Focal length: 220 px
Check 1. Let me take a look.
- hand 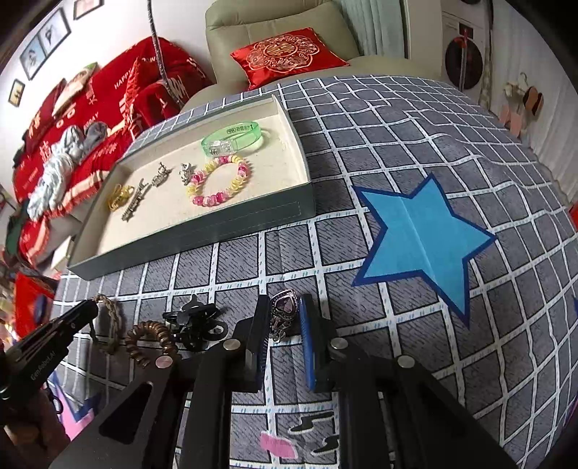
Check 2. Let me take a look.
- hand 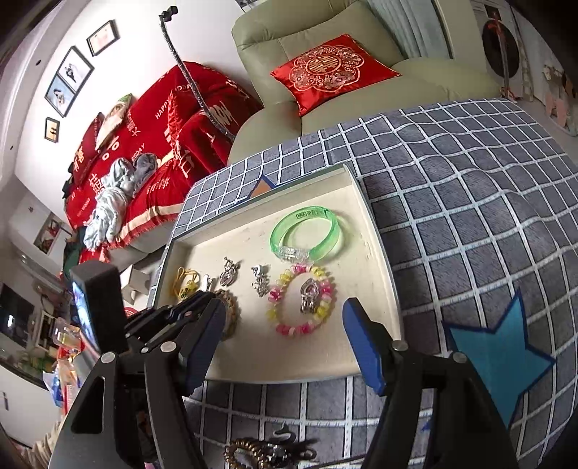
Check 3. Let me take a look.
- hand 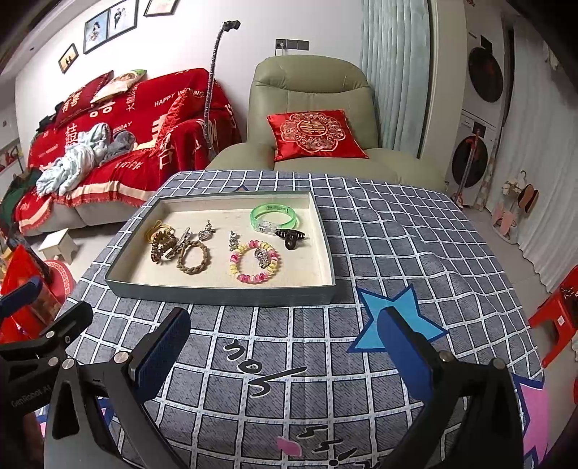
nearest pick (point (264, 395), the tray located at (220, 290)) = point (264, 395)
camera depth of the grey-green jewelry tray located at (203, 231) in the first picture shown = 16.2 cm
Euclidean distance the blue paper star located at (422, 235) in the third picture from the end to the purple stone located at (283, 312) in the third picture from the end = 11.4 cm
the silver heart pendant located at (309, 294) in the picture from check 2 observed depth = 20.0 cm
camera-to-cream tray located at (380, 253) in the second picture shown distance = 16.9 cm
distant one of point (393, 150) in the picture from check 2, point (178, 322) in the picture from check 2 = point (393, 150) in the picture from check 2
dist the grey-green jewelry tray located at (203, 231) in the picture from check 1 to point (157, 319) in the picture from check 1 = 8.1 cm
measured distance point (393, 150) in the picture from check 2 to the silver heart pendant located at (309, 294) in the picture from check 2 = 22.0 cm
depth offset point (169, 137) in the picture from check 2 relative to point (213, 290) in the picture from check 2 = 97.2 cm
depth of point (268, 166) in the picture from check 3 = 81.2 cm
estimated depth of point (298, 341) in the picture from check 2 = 18.4 cm
